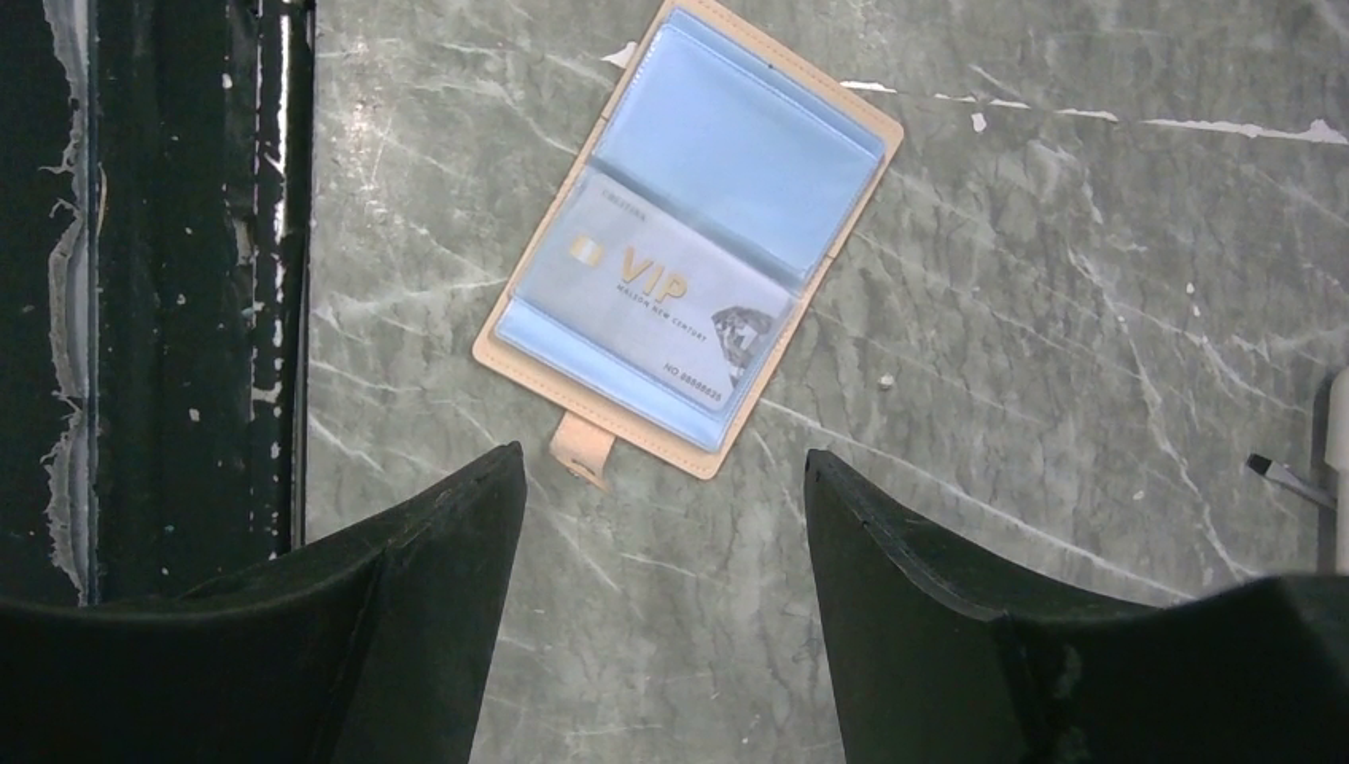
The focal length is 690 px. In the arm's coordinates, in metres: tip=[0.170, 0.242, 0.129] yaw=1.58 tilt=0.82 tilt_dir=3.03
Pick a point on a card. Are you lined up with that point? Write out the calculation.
Card: at (630, 279)
Where the gripper would land if lowered vertically: (633, 411)
Error right in the image ≈ -0.001 m
Error up in the image ≈ 0.049 m
Image right, in the arm's axes = (cos(yaw), sin(yaw)) = (cos(1.58), sin(1.58)) = (-0.009, 1.000)
Image up, in the arm's axes = (-sin(yaw), cos(yaw)) = (-1.000, -0.009)
Move = error right × image right + error up × image up = -0.001 × (-0.009, 1.000) + 0.049 × (-1.000, -0.009) = (-0.049, -0.001) m
Target = tip + move = (0.170, 0.242) + (-0.049, -0.001) = (0.121, 0.241) m
Distance to move = √((-0.049)² + (-0.001)²) = 0.049 m
Lined up (within 0.02 m)? 0.049 ≥ 0.02, so no
